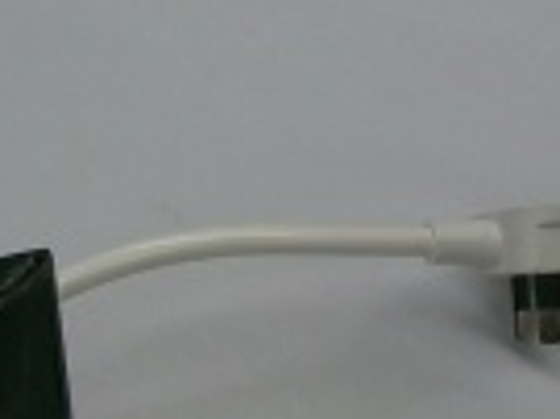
Question: Could you work out the distance between the spot at pixel (x=358, y=263) and the spot at pixel (x=267, y=2) in metres? No need to be exact. Just the number.
Answer: 0.14

Question: How far is the white plug near (x=545, y=246) from me, looking through this camera in metres? No need to be exact. Just the number.
Answer: 0.21

Question: Using depth, how far is the spot at pixel (x=275, y=2) from the white plug near (x=545, y=246) in metres? No need to be exact. Just the number.
Answer: 0.18

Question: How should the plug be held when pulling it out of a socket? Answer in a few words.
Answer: By its body, not the cable

Question: How do the spot at pixel (x=358, y=263) and the spot at pixel (x=499, y=76) compare, which is closer to the camera?
Answer: spot at pixel (x=358, y=263)

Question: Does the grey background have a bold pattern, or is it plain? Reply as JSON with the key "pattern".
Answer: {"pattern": "plain"}

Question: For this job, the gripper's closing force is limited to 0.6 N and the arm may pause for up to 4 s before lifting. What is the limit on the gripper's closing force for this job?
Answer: The closing force is limited to 0.6 N.

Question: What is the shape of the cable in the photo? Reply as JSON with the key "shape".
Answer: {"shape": "long, thin and gently curved"}

